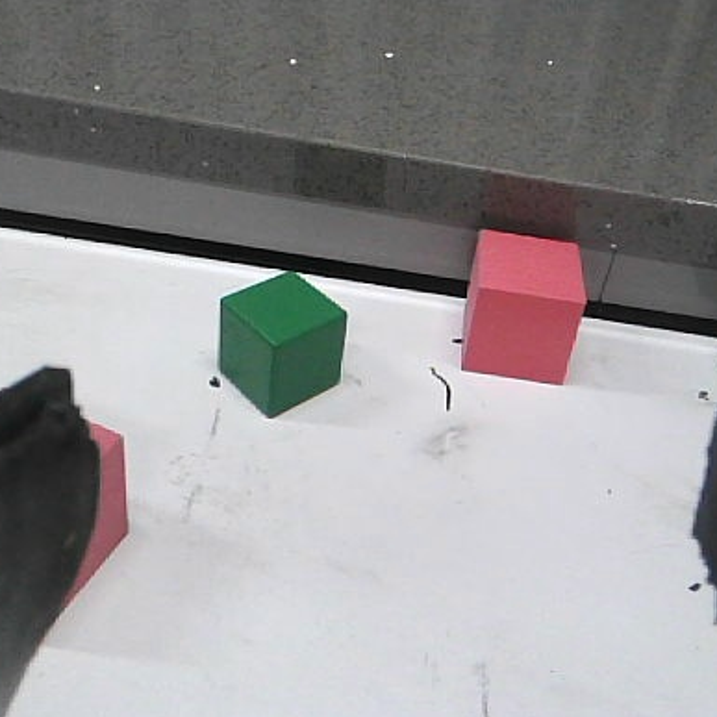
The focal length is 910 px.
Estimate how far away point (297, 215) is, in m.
0.560
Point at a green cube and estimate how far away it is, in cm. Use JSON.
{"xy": [282, 341], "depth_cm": 44.5}
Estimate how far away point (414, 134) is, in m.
0.550
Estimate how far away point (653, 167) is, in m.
0.556
